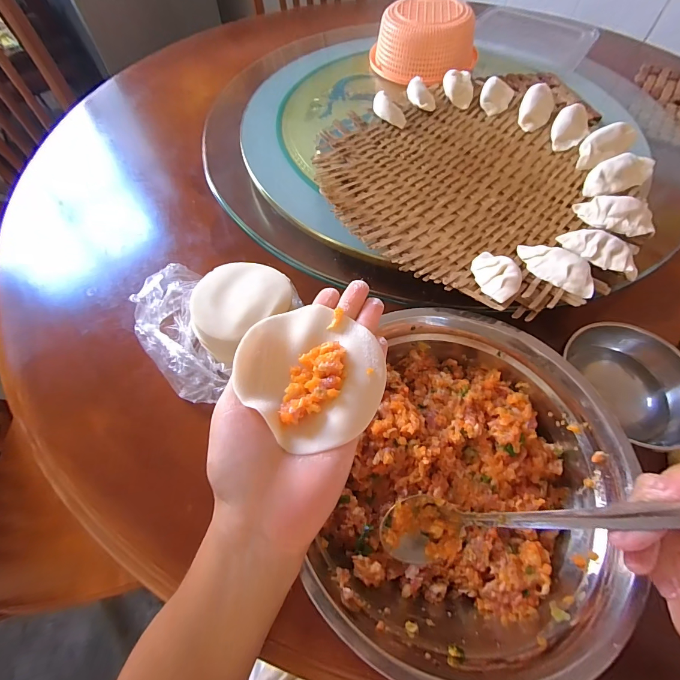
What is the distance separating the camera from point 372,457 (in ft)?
0.856

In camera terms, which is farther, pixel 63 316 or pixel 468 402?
pixel 63 316

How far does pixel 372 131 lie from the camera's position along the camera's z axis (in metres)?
0.456

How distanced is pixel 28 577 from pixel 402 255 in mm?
744

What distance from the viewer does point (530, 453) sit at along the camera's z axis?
269 millimetres

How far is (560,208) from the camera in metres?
0.389

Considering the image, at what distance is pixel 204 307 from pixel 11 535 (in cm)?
61.1

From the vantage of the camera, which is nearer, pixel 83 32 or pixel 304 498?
pixel 304 498

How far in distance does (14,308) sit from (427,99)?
0.573 metres

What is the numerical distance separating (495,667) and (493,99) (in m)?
0.595

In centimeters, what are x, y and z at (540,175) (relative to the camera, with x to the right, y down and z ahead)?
(24.7, -20.2, 41.9)

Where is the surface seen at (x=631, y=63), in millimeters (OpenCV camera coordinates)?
(580, -551, 678)

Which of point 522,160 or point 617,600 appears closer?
point 617,600

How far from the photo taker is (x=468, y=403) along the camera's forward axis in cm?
28.1

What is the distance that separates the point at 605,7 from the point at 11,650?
220.9cm

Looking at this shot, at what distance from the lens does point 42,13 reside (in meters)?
1.353

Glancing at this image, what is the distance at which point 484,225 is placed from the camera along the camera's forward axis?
36.7cm

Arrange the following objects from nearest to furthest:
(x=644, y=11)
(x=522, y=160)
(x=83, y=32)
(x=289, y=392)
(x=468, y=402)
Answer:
(x=289, y=392) < (x=468, y=402) < (x=522, y=160) < (x=644, y=11) < (x=83, y=32)

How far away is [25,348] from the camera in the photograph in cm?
35.3

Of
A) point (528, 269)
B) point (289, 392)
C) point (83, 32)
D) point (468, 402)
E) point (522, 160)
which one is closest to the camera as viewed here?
point (289, 392)

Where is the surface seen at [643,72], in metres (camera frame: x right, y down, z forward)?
(0.588, -0.519, 0.660)

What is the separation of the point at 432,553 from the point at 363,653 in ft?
0.214

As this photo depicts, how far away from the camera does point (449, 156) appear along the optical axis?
43.8 centimetres
